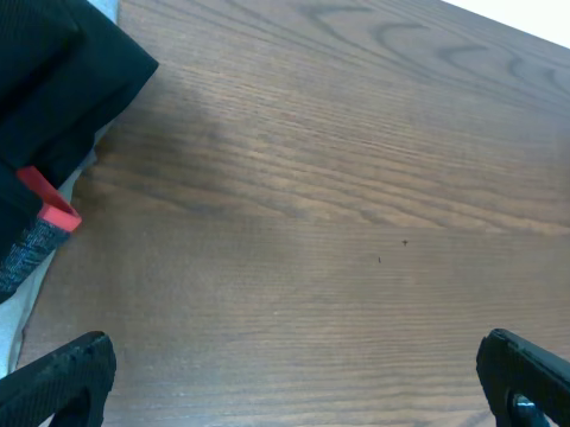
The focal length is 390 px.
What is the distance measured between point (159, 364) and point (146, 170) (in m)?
0.148

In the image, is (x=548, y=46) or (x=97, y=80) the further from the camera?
(x=548, y=46)

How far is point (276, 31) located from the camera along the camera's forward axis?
1.344 ft

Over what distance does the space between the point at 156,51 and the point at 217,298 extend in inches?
8.87

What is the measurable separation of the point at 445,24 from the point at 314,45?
23.7cm

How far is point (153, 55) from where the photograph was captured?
0.347m

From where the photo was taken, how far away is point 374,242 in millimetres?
372

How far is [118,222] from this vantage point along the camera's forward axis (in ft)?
0.956

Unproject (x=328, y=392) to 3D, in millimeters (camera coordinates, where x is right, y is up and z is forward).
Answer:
(35, -145, 310)

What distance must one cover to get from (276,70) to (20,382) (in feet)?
1.216

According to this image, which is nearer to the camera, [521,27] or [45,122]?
[45,122]

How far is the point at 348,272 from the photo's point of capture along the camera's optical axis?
1.151 feet

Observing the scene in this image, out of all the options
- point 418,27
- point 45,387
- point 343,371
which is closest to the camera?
point 45,387

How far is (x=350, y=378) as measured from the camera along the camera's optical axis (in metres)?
0.320

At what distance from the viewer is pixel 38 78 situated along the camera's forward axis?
172 mm

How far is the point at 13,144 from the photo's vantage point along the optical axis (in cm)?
16.9

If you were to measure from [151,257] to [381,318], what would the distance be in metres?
0.207

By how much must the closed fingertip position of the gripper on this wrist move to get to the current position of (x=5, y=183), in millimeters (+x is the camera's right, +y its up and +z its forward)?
(-119, 46, 68)

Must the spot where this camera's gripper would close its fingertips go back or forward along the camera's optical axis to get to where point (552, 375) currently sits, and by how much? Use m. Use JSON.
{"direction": "back", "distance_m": 0.027}

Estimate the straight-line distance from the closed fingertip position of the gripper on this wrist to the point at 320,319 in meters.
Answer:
0.240

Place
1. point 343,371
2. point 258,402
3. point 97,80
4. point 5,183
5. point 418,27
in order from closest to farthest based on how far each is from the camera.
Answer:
point 5,183
point 97,80
point 258,402
point 343,371
point 418,27

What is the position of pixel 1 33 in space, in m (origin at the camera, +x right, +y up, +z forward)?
(-0.107, 0.068, 0.148)

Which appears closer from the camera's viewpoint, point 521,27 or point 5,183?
point 5,183

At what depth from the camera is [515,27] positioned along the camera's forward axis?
1.977ft

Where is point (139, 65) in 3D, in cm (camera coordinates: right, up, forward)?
(-8.0, 8.2, 21.6)

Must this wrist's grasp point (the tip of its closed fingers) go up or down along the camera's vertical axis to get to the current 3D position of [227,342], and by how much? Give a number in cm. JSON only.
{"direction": "down", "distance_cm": 6.4}

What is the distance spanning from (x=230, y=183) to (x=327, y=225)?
3.79 inches
